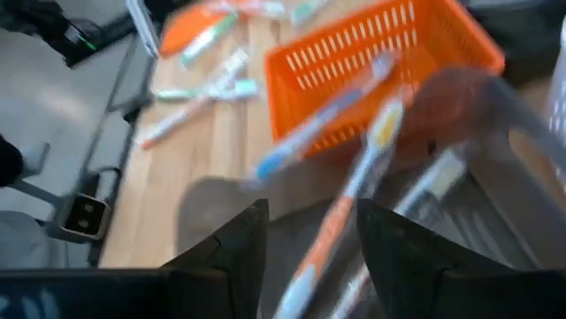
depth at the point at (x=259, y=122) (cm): 31
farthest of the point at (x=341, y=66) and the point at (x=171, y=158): point at (x=171, y=158)
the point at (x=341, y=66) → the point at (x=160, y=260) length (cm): 26
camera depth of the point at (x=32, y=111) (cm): 288
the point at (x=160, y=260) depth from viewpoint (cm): 27
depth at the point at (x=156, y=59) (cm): 49
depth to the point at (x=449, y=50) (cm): 22
